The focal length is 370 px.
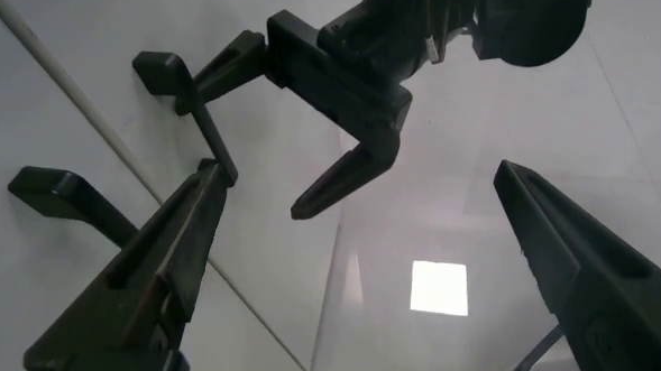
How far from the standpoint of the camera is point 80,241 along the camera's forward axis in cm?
17.2

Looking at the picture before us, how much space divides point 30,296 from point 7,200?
0.137ft

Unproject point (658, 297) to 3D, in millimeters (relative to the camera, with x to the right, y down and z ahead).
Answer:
(65, 22, 70)

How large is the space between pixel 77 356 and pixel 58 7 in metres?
0.16

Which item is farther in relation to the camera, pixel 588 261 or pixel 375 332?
pixel 375 332

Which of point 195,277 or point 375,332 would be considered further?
point 375,332

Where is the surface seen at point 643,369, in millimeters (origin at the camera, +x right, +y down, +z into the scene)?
(59, 35, 66)

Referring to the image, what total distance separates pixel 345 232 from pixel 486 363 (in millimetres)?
391

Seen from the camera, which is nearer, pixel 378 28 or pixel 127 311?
pixel 127 311

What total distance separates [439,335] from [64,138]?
72.6 centimetres

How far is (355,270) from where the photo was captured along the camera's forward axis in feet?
2.65

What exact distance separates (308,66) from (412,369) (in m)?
0.66

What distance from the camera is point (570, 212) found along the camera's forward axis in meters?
0.10

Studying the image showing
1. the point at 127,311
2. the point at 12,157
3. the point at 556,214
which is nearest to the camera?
the point at 127,311

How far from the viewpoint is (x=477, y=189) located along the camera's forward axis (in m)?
0.86

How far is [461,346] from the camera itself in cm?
70.3

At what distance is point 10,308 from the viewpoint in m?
0.14

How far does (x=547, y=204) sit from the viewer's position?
0.10 m

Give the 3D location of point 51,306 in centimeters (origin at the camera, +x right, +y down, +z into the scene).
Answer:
(-12.3, 5.3, 15.9)

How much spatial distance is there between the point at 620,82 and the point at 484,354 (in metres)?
0.89

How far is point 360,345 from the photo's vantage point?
730mm

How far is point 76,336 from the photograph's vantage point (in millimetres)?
66

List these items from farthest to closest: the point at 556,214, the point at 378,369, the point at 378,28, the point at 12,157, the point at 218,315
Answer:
the point at 378,369, the point at 218,315, the point at 378,28, the point at 12,157, the point at 556,214
